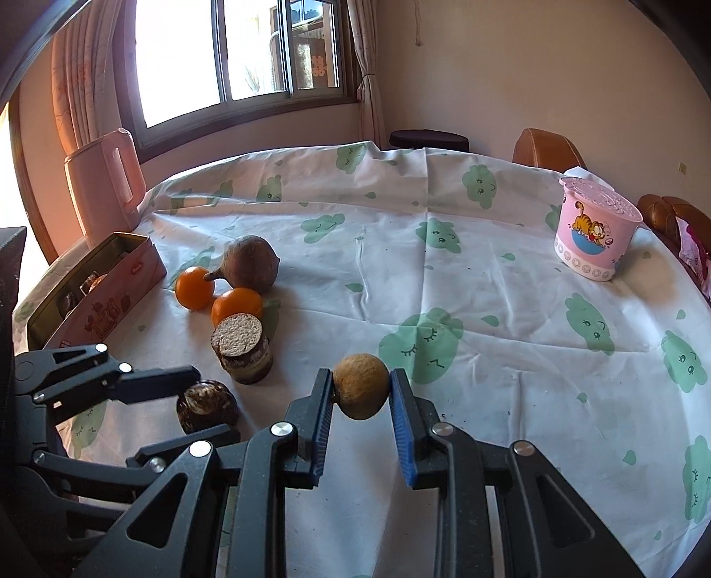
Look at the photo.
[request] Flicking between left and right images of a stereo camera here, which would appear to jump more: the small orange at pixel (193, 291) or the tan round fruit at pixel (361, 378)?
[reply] the tan round fruit
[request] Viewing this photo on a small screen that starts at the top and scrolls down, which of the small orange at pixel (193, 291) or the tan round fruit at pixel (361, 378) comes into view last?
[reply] the tan round fruit
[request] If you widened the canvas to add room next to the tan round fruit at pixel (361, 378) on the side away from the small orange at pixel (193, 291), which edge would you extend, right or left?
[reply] right
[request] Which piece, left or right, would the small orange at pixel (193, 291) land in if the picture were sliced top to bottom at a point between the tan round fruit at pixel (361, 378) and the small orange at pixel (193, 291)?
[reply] left
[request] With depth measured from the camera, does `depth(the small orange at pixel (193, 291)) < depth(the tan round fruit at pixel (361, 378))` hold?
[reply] no
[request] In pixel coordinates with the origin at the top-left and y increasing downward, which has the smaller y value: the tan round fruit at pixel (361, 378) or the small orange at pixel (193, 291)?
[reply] the small orange
